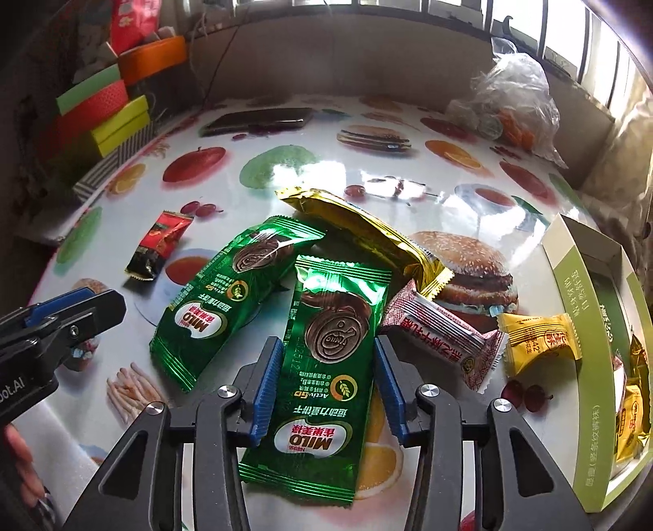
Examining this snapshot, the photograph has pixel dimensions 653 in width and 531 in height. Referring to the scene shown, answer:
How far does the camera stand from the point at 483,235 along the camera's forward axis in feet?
0.578

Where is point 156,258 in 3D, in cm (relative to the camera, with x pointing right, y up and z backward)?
(-12.3, 1.4, -15.3)

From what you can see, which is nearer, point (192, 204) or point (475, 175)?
point (192, 204)

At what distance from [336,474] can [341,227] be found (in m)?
0.136

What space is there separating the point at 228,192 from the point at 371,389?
199 mm

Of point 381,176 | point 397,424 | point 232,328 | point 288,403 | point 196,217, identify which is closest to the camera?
point 397,424

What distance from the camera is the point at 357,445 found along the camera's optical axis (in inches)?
3.49

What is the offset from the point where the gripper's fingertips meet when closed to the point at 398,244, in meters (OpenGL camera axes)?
(0.041, 0.056, -0.010)

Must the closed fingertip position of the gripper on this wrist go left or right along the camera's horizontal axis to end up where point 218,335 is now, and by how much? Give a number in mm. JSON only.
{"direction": "left", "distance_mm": 55}

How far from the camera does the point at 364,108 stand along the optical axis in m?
0.355

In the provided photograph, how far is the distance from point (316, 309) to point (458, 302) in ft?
0.296

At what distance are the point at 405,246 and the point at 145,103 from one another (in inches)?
21.06

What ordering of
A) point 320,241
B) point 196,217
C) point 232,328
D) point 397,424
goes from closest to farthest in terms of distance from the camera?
point 397,424 → point 232,328 → point 320,241 → point 196,217

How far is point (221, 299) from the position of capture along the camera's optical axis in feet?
0.415

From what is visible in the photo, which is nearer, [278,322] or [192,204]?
[278,322]

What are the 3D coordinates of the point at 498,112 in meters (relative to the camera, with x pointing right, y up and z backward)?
(0.297, 0.283, -0.283)

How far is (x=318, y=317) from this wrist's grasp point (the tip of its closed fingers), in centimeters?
2.1

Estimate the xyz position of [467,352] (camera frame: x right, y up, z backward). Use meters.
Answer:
(0.070, -0.037, -0.106)

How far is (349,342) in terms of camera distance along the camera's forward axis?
11.4 centimetres

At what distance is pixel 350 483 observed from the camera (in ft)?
0.258

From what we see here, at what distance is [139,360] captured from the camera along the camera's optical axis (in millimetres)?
120

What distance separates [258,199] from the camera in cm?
20.1

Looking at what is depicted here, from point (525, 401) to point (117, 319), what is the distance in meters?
0.235

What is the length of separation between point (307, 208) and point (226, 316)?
0.091 m

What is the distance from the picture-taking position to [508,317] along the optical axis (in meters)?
0.119

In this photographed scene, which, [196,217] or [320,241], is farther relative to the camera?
[196,217]

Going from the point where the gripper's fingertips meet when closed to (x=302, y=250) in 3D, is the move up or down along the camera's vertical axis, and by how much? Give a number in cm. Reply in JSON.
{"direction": "up", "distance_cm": 5.3}
